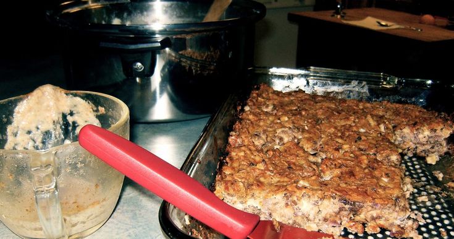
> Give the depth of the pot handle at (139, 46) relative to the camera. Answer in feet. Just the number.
3.0
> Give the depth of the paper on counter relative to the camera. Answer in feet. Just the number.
7.0
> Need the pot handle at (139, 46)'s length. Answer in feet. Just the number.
0.4
